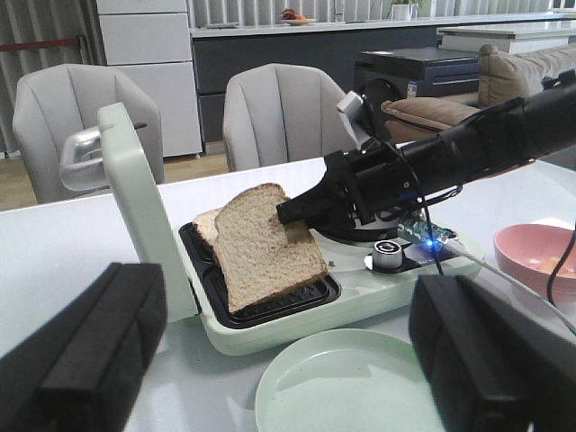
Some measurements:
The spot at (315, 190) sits 0.45 m from the camera.
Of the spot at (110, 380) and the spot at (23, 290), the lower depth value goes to the spot at (110, 380).
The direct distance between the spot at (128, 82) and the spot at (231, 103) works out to 0.52 m.
